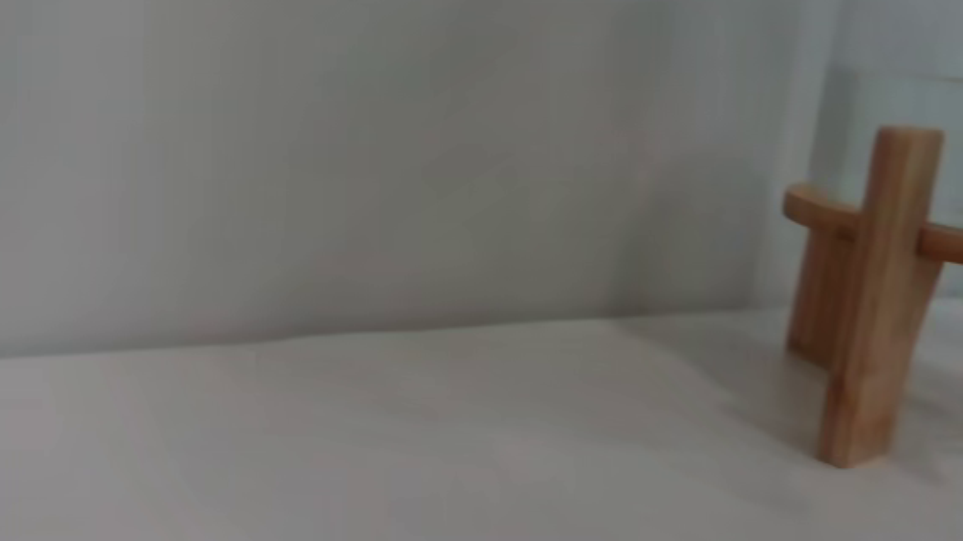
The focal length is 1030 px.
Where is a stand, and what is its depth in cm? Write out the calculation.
Pixel: (875, 303)
Endpoints: (872, 149), (876, 457)
Apparent size = sqrt((876 - 872)**2 + (457 - 149)**2) = 308 px
Real size ~ 13.3 cm
Distance from the camera = focal length * real size / apparent size = 1030 * 13.3 / 308 = 44.5 cm
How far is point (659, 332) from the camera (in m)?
0.598
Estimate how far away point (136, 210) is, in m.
0.478
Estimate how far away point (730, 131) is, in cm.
62.8
